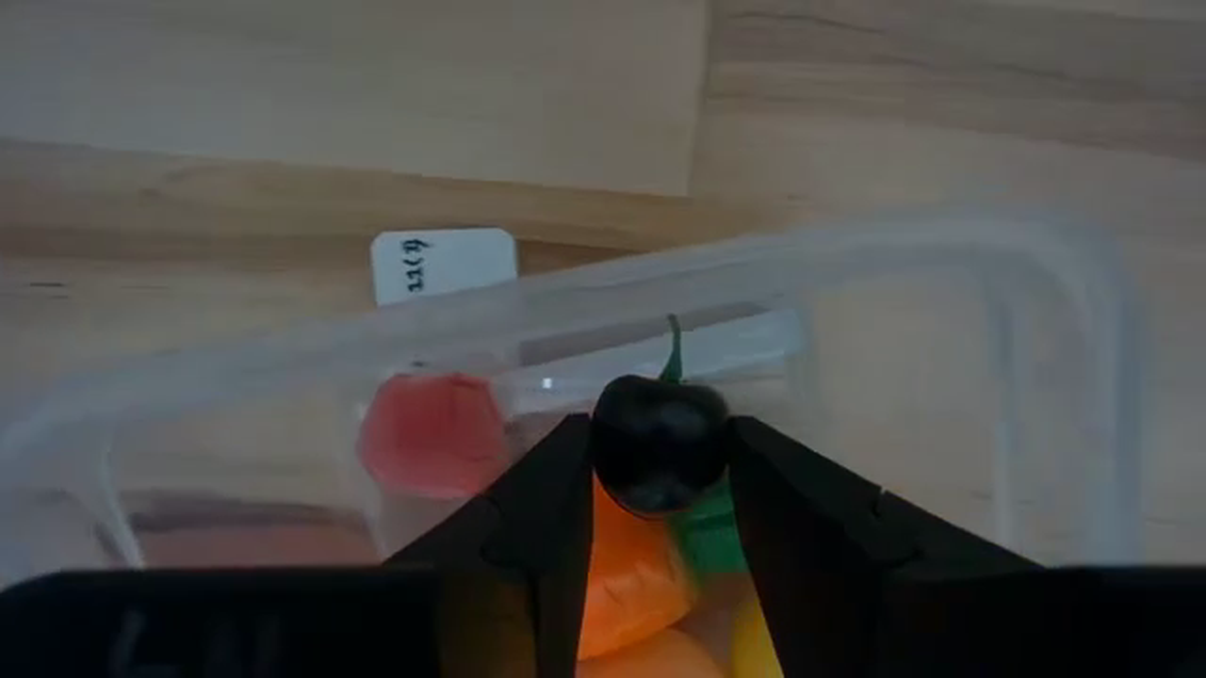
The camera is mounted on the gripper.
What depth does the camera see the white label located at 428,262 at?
Roughly 14.9 centimeters.
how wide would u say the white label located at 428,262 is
Around 1.5 centimeters, I'd say.
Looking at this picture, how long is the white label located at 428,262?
3.5 centimeters, roughly.
